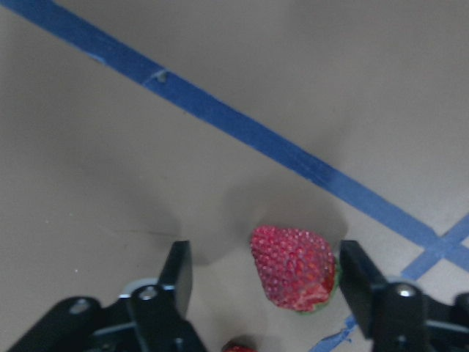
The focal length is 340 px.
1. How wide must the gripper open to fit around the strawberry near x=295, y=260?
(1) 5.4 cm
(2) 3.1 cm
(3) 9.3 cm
(2)
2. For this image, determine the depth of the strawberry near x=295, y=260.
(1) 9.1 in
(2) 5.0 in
(2)
